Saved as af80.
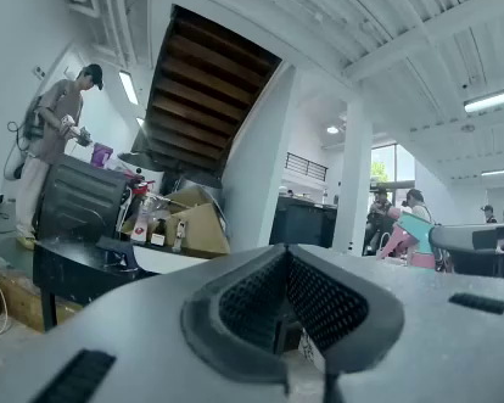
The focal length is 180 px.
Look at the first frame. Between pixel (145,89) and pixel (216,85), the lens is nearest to pixel (216,85).
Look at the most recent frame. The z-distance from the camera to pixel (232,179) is 2.50 m.
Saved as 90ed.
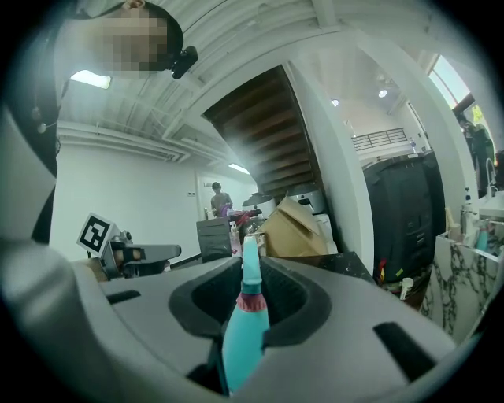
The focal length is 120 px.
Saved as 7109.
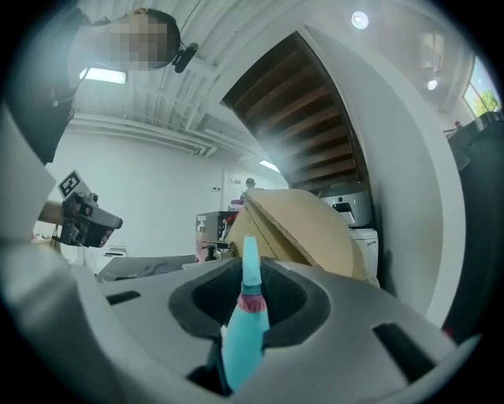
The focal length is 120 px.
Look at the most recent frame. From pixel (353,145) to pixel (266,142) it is 1.26 m.
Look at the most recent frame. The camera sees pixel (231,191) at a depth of 2.76 m.
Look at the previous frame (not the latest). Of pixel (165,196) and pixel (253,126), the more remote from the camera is pixel (165,196).
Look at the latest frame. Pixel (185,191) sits 2.15 m from the camera.
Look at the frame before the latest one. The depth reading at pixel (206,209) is 2.75 m.
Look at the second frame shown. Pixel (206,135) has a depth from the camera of 2.03 m.
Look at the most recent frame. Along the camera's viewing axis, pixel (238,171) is 2.94 m out.
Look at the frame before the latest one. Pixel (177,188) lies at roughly 2.29 m from the camera.
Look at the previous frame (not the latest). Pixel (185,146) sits 1.92 m from the camera.
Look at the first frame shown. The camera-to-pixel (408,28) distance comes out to 0.78 m.
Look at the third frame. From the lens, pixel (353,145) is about 1.18 m away.
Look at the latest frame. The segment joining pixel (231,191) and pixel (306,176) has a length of 1.67 m.
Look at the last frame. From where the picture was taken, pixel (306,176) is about 1.93 m away.
